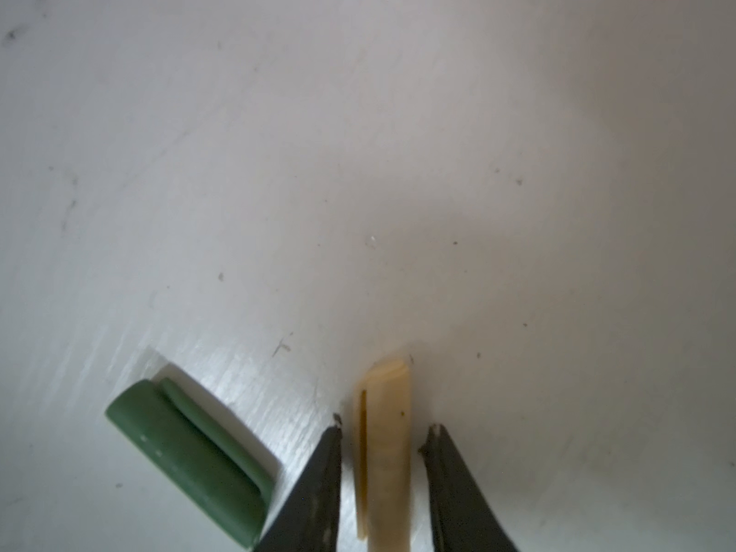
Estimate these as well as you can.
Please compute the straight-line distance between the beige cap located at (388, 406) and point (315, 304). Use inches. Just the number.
1.4
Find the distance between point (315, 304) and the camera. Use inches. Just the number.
3.9
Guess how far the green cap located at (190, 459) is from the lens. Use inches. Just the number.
3.8
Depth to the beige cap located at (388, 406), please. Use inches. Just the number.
3.5
